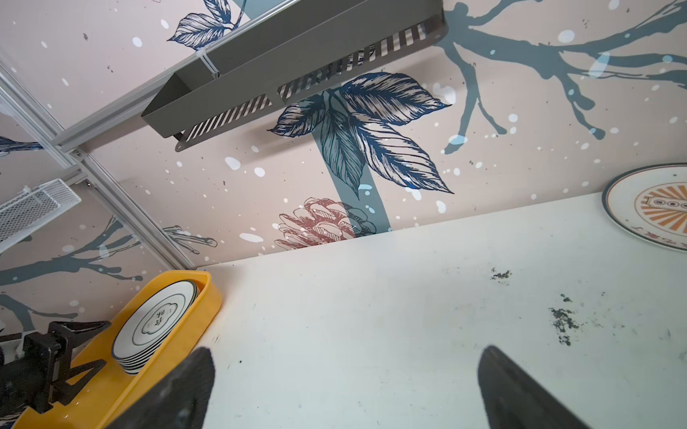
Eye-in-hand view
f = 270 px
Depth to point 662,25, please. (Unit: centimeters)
It's roughly 32.9 cm from the lens.
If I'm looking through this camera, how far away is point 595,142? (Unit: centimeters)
Estimated at 42.6 cm.
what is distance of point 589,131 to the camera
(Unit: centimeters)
Roughly 41.9 cm.
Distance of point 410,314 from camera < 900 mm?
yes
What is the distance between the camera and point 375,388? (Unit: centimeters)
36.8 cm, roughly.
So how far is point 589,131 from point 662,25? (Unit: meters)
I'd say 0.137 m.
